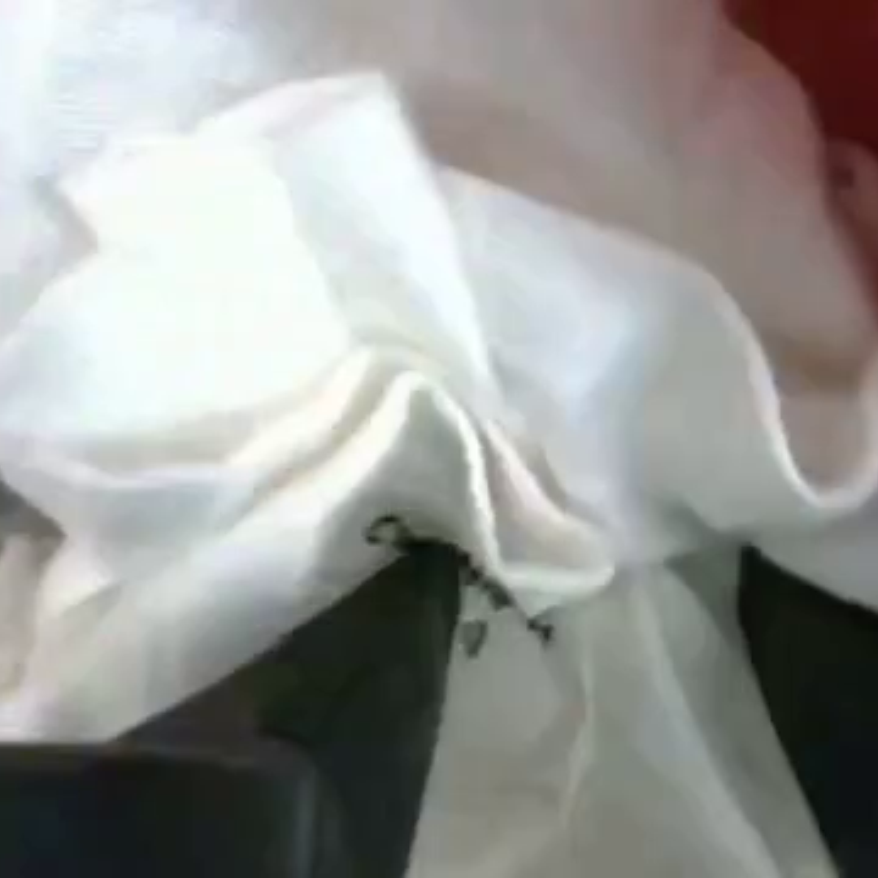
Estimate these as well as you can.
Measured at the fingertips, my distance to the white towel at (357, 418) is 4.2 cm.
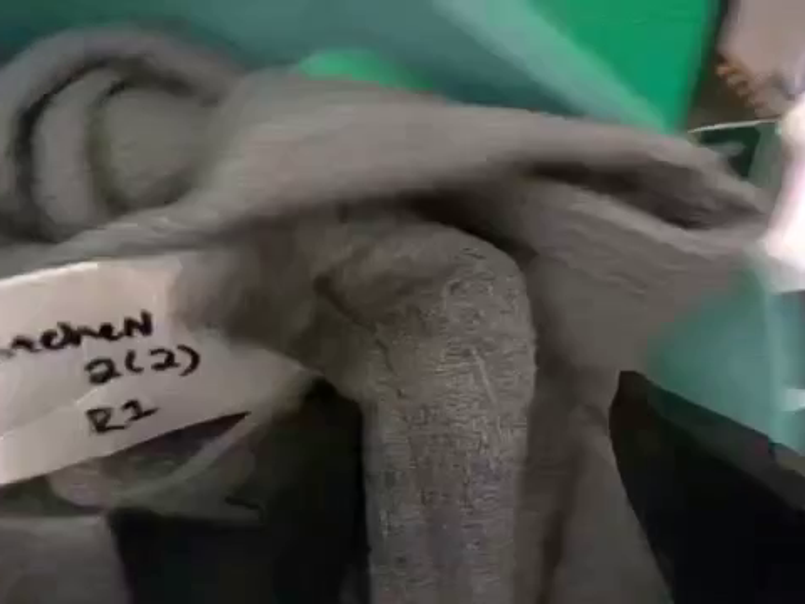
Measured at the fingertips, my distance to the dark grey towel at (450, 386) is 2.4 cm.
